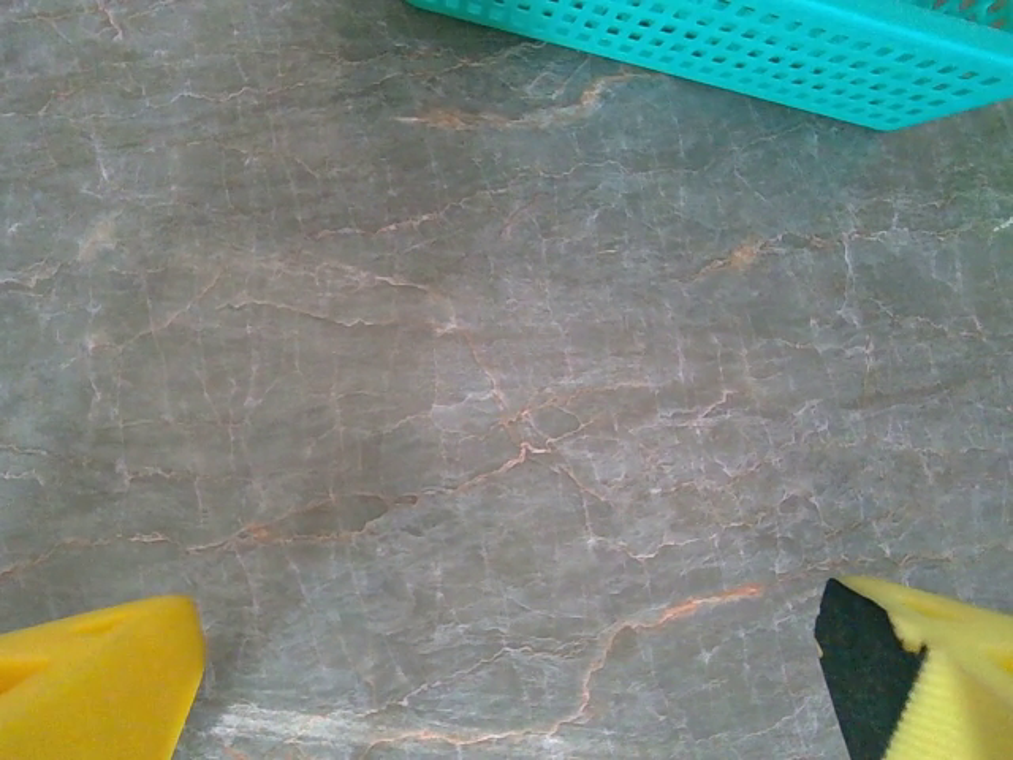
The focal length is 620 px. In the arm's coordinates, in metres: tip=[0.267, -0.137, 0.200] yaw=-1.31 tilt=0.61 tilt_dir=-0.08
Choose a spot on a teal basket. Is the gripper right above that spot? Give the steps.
Teal basket: at (880, 64)
Going straight down, the gripper lands at: (416, 509)
Error right in the image ≈ 0.189 m
Error up in the image ≈ 0.186 m
Image right, in the arm's axes = (cos(yaw), sin(yaw)) = (cos(-1.31), sin(-1.31)) = (0.258, -0.966)
Image up, in the arm's axes = (-sin(yaw), cos(yaw)) = (0.966, 0.258)
Move = error right × image right + error up × image up = 0.189 × (0.258, -0.966) + 0.186 × (0.966, 0.258) = (0.228, -0.135) m
Target = tip + move = (0.267, -0.137) + (0.228, -0.135) = (0.495, -0.272) m
Distance to move = √(0.228² + (-0.135)²) = 0.265 m
Lined up (within 0.02 m)? 0.265 ≥ 0.02, so no
